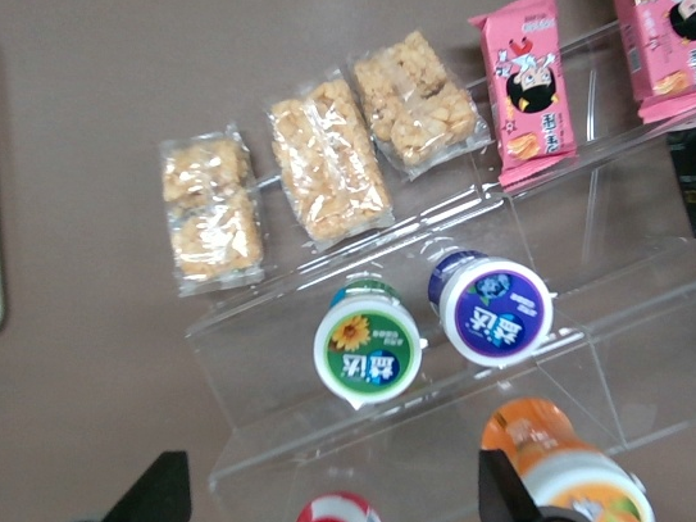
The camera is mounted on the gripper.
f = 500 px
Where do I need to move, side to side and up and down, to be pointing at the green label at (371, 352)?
0.4 inches right / 0.3 inches up.
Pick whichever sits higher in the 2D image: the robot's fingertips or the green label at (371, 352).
The green label at (371, 352).
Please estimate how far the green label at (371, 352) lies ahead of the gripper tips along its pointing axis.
3.8 inches.
